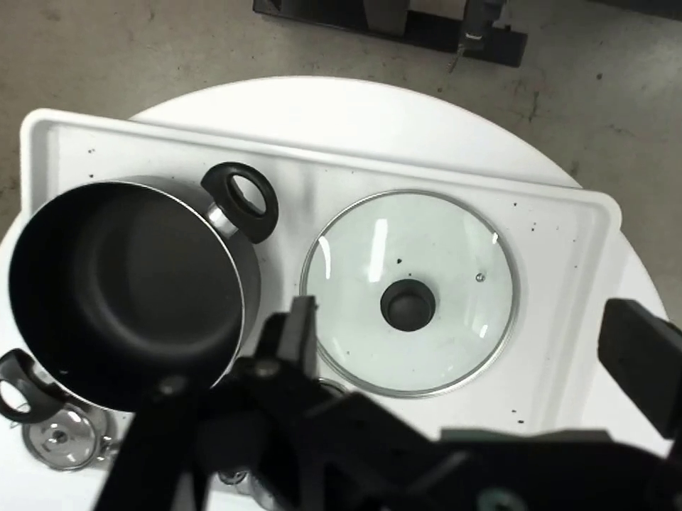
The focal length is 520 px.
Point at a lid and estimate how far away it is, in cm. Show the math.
Position in the image: (409, 268)
Edges: (381, 194), (442, 390)
Apparent size = sqrt((442 - 381)^2 + (390 - 194)^2) = 205 px
Physical size ≈ 24.5 cm
Distance = focal length * physical size / apparent size = 520 * 24.5 / 205 = 62.1 cm
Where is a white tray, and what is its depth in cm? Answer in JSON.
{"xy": [81, 147], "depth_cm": 58.3}
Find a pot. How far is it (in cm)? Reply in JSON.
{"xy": [134, 267], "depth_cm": 62.6}
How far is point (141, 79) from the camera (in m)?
1.241
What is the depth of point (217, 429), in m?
0.108
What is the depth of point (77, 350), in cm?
59.0
